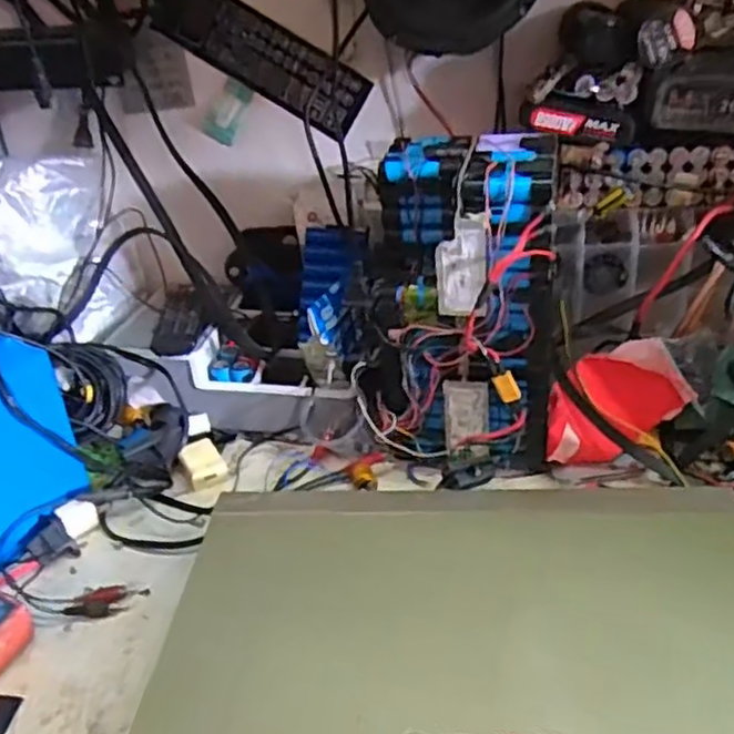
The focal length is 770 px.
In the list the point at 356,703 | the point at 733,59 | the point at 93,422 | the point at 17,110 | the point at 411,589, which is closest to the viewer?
the point at 356,703

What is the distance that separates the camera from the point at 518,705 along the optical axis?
1.507ft

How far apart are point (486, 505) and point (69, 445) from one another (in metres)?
0.376

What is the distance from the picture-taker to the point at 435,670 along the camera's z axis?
491mm

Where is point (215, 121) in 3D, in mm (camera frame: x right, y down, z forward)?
(-161, -261, 814)

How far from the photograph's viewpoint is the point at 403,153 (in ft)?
2.098

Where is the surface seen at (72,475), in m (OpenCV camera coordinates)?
(-0.270, 0.099, 0.705)

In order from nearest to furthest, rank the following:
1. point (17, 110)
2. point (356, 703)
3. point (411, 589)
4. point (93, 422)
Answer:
point (356, 703) → point (411, 589) → point (93, 422) → point (17, 110)

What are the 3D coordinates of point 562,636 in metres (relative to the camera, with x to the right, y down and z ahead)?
(0.127, 0.175, 0.500)

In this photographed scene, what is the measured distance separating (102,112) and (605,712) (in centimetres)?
72.5

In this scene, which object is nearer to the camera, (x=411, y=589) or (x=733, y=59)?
(x=411, y=589)

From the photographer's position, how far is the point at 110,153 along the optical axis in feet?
2.732

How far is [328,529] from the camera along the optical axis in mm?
614

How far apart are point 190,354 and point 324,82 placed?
31.2 cm

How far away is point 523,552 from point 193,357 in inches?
14.84

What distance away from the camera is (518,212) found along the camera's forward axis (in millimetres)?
574

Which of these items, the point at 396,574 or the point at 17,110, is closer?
the point at 396,574

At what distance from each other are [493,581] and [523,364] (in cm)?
19.0

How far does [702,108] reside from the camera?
26.76 inches

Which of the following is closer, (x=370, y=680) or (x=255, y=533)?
(x=370, y=680)

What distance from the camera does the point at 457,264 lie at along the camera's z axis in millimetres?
603

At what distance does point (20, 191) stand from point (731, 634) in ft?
2.520

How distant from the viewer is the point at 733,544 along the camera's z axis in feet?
1.802
